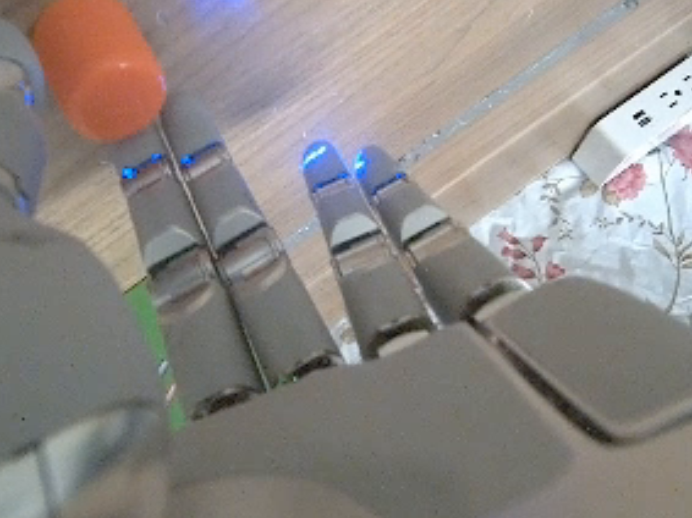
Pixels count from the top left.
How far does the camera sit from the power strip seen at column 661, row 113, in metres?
0.550 metres.
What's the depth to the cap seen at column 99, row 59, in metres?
0.120 metres.
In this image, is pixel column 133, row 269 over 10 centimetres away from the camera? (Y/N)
Y.
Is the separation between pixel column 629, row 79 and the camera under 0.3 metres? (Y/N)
N.
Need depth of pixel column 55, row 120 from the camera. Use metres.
0.153 metres.
